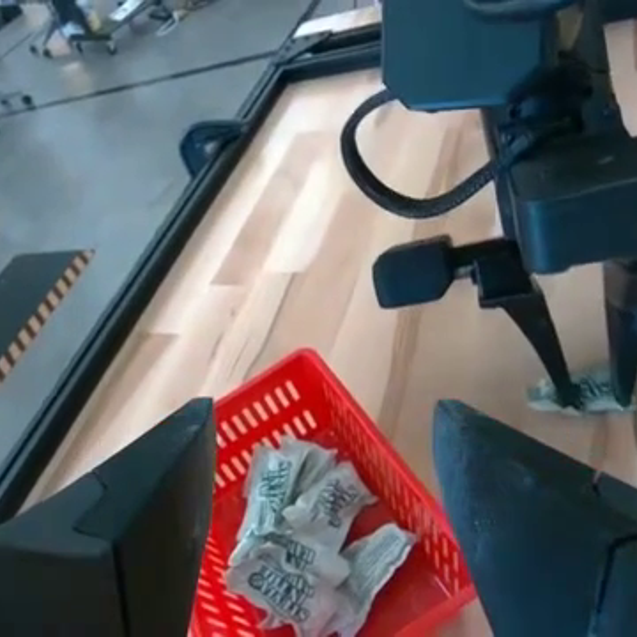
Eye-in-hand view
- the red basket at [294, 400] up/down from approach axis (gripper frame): 9.6 cm down.
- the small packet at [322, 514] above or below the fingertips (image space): Below.
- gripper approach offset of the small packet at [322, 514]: 13.0 cm.
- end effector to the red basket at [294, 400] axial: 19.3 cm.
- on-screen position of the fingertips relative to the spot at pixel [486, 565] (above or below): Above.
